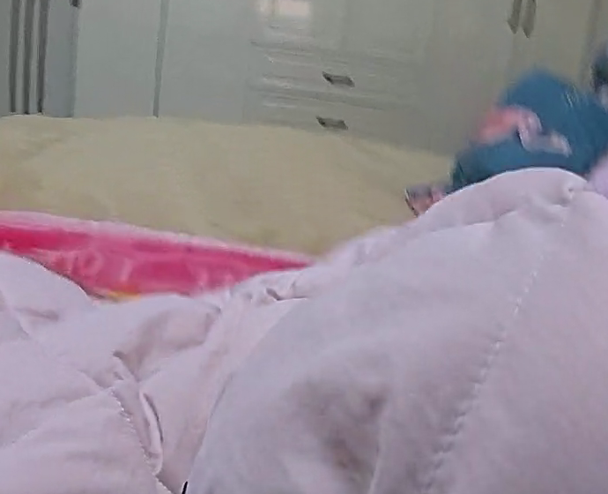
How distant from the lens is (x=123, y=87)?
234.3cm

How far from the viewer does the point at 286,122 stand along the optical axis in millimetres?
2469

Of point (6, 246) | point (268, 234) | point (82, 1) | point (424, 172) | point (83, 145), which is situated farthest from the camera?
point (82, 1)

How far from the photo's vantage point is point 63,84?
272.7cm

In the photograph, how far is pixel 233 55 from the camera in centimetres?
233.6

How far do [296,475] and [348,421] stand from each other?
1.0 centimetres

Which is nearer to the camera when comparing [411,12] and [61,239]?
[61,239]

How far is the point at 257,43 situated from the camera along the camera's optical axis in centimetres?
232.5

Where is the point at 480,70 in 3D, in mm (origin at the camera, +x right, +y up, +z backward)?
(837, 879, -2412)

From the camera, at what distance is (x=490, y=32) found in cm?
234.1

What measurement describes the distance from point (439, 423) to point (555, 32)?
2.82 m

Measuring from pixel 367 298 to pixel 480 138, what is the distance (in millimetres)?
903

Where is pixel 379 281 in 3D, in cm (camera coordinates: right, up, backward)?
(1.1, -0.5, -7.9)

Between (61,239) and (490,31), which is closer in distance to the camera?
(61,239)

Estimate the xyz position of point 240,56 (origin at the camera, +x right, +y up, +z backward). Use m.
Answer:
(-0.269, 0.878, -2.342)

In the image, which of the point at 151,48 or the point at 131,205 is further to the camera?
the point at 151,48

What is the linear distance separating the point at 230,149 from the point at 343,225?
475 mm

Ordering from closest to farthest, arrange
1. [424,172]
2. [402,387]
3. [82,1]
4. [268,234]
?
[402,387] → [268,234] → [424,172] → [82,1]

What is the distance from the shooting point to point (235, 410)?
3.08 inches

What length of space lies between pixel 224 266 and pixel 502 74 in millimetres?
2323

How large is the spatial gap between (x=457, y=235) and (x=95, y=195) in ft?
2.53

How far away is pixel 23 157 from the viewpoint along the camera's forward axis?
96.6 cm

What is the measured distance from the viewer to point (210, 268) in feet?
1.73
